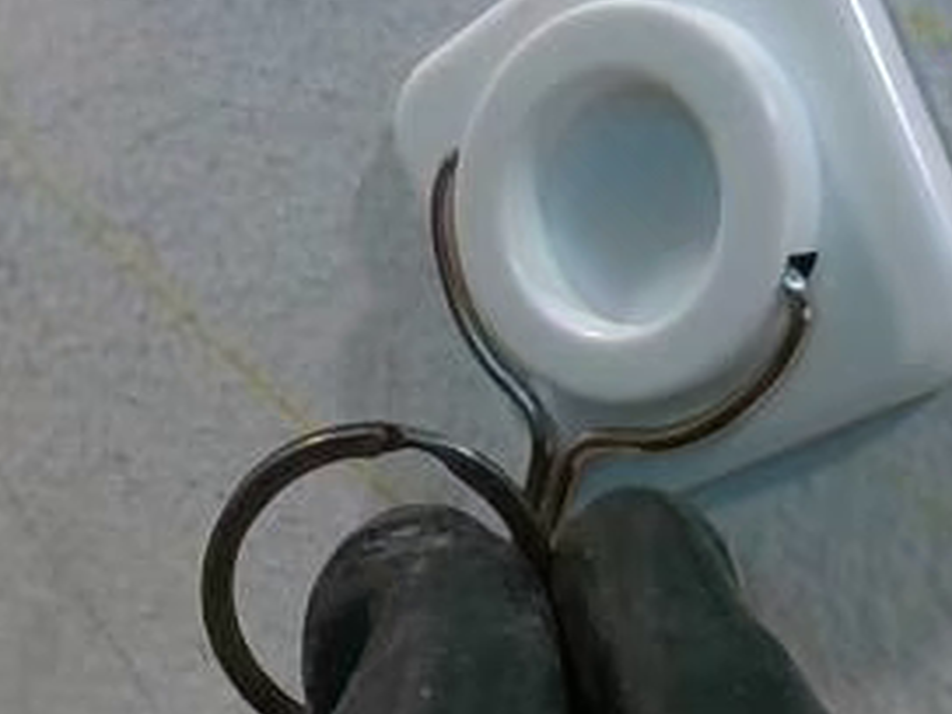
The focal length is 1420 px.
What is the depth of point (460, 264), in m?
0.11
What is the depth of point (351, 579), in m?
0.10
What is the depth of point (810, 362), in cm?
9.9
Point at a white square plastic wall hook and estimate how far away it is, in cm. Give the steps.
Pixel: (684, 110)
Edges: (469, 278), (910, 74)
Apparent size = √((910 - 469)² + (278 - 74)²) = 486 px
Physical size ≈ 3.4 cm
Depth = focal length · physical size / apparent size = 1420 · 3.4 / 486 = 9.9 cm
